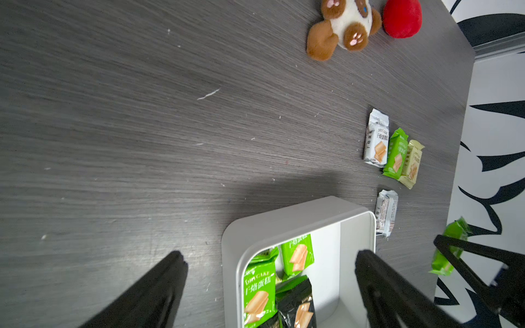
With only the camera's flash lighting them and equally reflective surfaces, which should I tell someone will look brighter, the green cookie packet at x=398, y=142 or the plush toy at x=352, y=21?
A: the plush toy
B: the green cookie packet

A

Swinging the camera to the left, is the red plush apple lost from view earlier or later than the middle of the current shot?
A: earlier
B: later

A

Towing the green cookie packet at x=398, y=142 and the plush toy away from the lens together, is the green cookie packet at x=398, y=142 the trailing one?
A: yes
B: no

B

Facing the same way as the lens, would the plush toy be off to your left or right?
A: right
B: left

A

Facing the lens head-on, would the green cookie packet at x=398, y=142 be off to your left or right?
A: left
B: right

A

